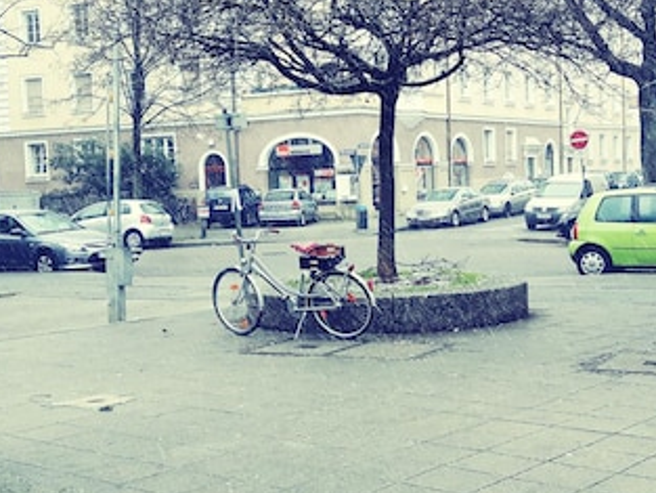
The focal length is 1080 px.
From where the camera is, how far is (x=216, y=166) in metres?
46.6

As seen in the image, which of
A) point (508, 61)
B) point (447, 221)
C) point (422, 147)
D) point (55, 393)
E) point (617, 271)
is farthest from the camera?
point (422, 147)

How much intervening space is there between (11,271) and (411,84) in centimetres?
1558

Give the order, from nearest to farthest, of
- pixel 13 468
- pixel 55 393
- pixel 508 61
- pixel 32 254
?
pixel 13 468 < pixel 55 393 < pixel 508 61 < pixel 32 254

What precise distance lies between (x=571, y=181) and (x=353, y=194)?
1291 centimetres

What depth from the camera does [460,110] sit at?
4900 cm

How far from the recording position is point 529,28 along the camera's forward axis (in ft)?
39.3

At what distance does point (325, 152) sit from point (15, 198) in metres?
15.3

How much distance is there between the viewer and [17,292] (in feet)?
65.6

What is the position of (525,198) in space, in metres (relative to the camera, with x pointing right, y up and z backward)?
(8.29, 2.03, -45.02)

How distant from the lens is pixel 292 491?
5750 millimetres

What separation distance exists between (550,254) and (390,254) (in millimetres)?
12371

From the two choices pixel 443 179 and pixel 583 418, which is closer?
pixel 583 418

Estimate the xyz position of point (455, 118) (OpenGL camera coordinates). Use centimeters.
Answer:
(582, 582, -4865)

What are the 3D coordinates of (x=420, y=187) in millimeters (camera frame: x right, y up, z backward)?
(4050, 2577, -47080)

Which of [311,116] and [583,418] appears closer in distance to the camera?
[583,418]

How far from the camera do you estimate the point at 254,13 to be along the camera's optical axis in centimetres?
1176

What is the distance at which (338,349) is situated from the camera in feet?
35.1

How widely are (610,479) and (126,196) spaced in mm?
39378

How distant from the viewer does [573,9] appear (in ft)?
48.8

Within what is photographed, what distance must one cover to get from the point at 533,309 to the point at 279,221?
26516 millimetres

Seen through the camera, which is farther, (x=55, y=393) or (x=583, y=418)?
(x=55, y=393)

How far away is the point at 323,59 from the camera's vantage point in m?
13.4
